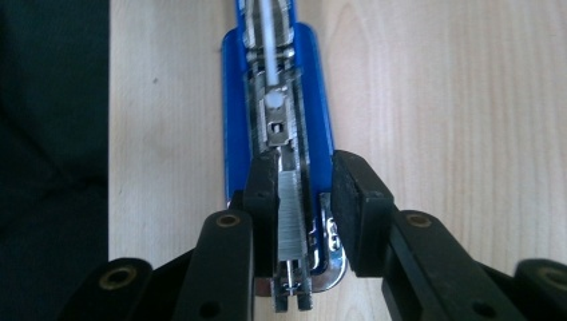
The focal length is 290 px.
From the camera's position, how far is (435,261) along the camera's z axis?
0.057 m

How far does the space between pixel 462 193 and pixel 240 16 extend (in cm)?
14.0

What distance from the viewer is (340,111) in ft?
0.500

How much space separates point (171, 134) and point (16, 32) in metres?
0.131

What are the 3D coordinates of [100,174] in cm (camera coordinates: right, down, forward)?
(-15.0, 1.2, 23.9)

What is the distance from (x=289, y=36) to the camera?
0.402 ft

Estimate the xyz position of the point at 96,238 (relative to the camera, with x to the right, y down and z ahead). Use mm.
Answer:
(-145, 61, 224)

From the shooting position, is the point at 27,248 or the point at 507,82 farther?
the point at 27,248

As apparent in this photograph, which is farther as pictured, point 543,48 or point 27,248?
point 27,248

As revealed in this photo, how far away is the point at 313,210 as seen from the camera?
13.8cm

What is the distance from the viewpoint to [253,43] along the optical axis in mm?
122

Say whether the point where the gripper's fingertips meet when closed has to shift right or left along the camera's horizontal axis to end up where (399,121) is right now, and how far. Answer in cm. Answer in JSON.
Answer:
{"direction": "right", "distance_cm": 5.2}

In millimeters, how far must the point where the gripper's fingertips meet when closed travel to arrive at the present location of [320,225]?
36

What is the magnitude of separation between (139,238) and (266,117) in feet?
0.310

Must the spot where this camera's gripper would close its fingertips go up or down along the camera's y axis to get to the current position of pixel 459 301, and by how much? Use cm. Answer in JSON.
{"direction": "down", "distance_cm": 1.7}

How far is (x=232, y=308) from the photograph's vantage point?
0.157ft

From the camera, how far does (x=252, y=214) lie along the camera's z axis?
2.90 inches

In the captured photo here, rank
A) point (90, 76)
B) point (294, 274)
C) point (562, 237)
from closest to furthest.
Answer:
point (294, 274), point (562, 237), point (90, 76)

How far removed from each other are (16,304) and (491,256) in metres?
0.293

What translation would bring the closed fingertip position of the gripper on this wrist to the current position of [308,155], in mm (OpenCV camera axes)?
(3, -9, 25)

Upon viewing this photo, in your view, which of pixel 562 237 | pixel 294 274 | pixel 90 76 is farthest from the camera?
pixel 90 76

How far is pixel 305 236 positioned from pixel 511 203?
11.3cm

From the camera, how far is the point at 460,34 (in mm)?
154

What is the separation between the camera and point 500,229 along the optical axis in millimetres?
151

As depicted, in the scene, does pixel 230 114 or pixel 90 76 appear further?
pixel 90 76

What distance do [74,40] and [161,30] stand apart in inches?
3.03

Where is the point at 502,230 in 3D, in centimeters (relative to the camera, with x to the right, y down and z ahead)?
(11.5, 3.7, 15.1)
